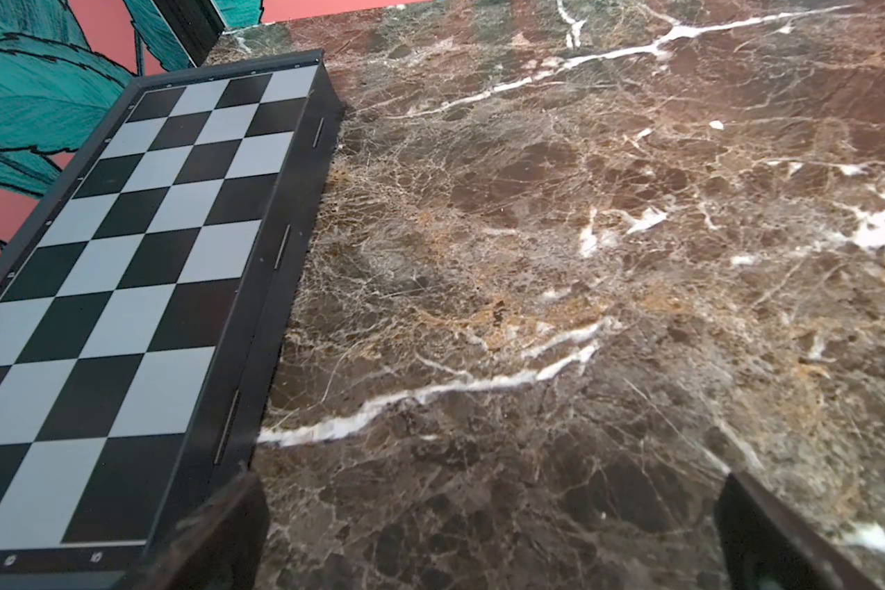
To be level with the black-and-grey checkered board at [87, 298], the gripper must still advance 0.094 metres.
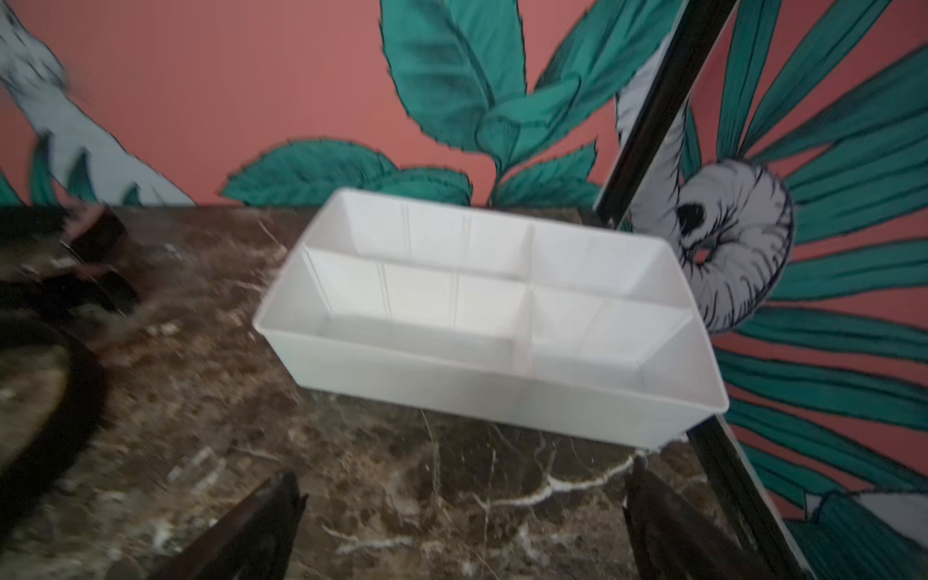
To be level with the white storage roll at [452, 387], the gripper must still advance 0.117 metres.
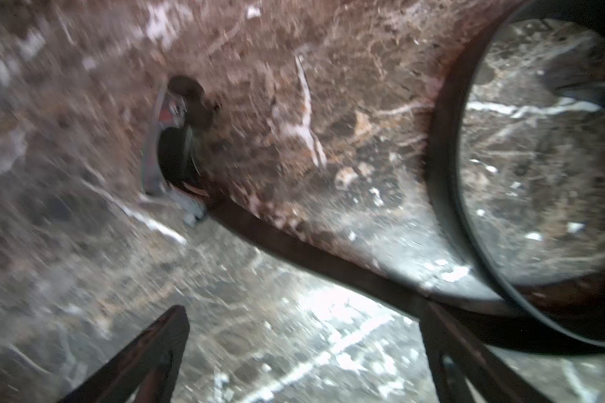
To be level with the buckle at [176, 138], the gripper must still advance 0.068 metres.
